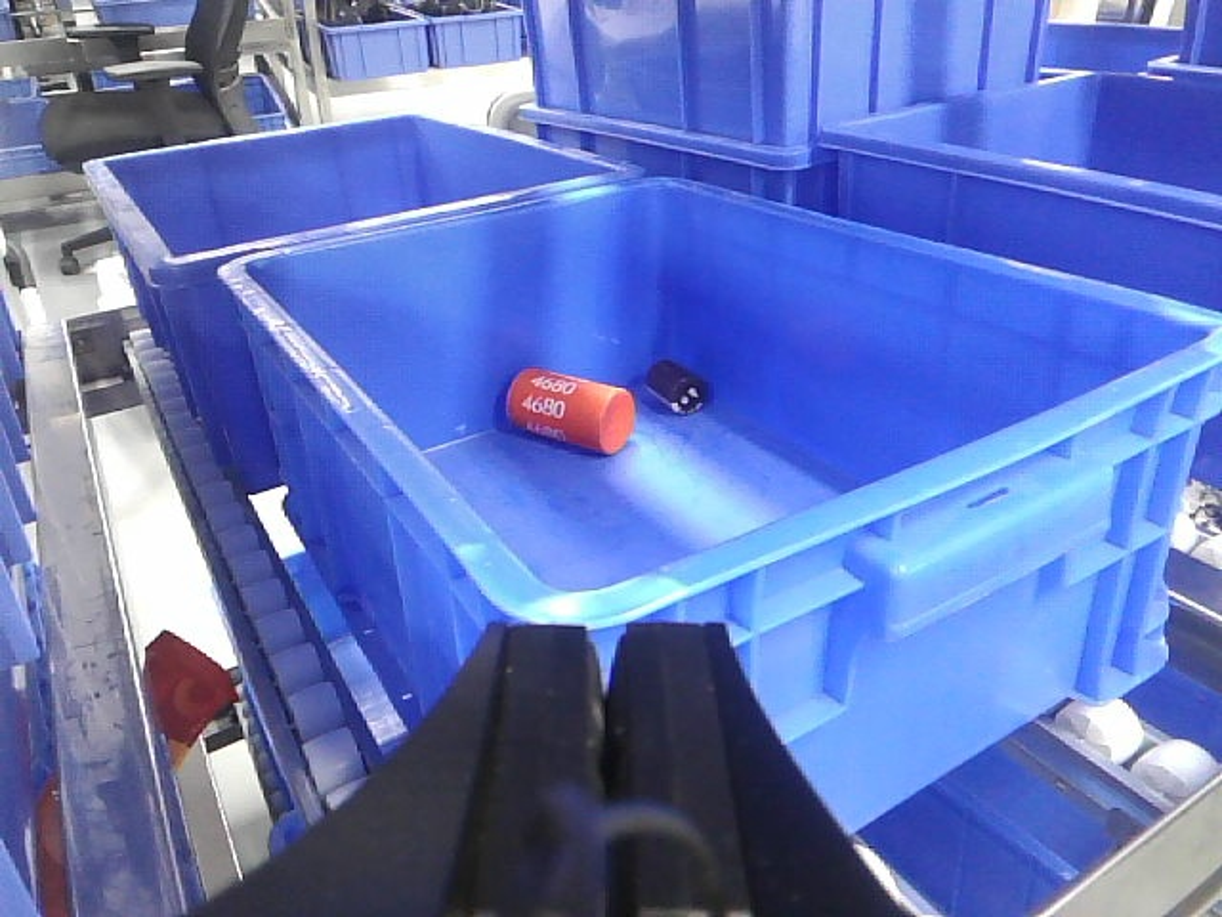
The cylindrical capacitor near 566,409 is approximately 42 millimetres in width.
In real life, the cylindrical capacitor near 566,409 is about 92 millimetres long.
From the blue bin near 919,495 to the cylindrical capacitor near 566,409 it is 372 millimetres.
